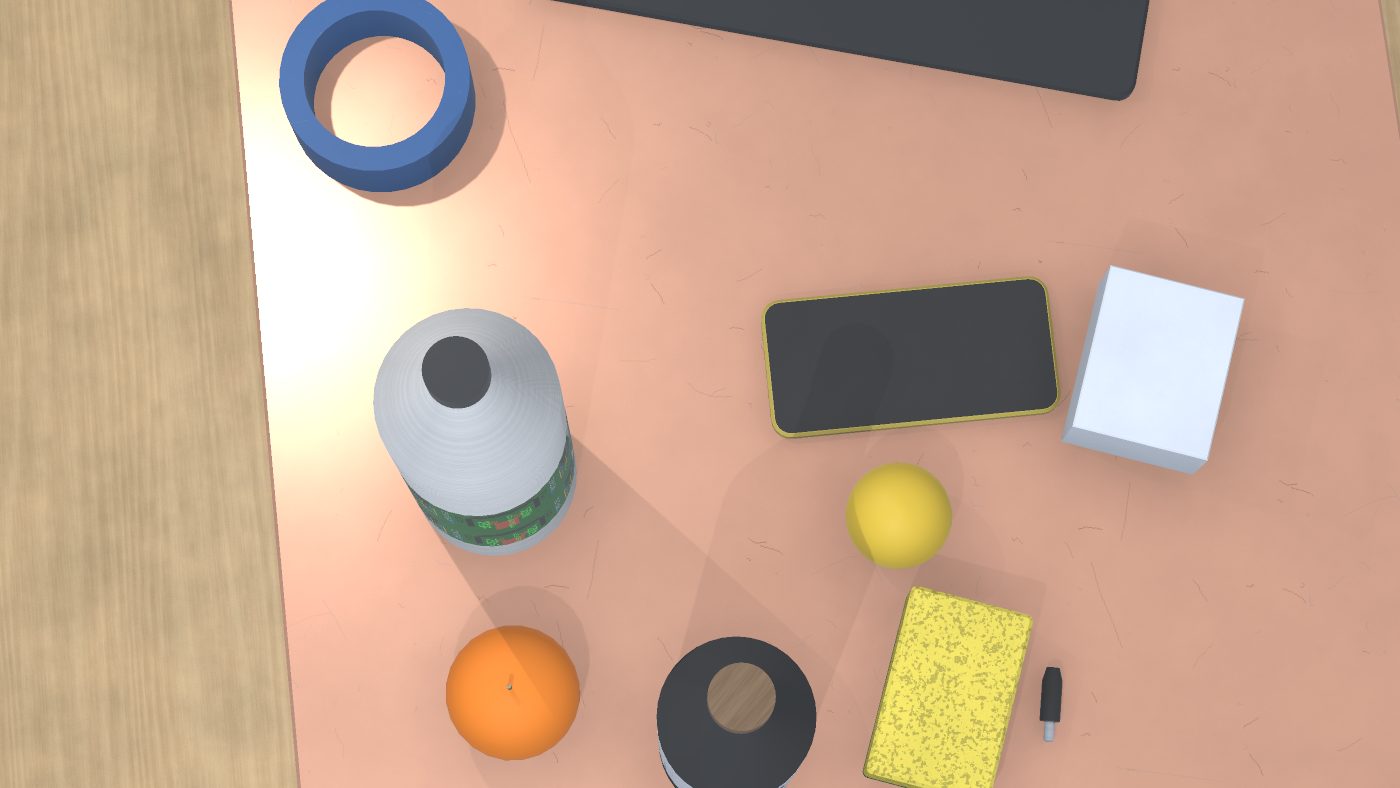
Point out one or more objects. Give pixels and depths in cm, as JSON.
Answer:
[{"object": "plug", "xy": [1051, 701], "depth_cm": 165.6}]

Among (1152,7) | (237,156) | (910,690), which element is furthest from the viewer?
(237,156)

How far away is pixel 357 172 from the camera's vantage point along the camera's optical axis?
65.89 inches

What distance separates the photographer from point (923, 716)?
1.627 m

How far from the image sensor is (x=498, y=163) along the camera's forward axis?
5.634 ft

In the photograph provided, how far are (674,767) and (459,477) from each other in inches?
6.88

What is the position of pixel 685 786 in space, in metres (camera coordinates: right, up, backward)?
(-0.007, -0.194, -1.541)

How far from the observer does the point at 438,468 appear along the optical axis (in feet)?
4.717

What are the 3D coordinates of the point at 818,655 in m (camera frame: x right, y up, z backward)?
(0.064, -0.140, -1.671)

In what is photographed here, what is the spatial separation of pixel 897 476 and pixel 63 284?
3.074ft

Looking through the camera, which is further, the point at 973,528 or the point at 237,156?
the point at 237,156

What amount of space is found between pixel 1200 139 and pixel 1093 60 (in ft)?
0.242

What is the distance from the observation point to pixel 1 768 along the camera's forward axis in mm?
2293

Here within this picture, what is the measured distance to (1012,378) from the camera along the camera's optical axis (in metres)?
1.690

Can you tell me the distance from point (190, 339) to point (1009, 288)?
856 mm

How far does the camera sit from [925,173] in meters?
1.718

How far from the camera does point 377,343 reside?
66.88 inches
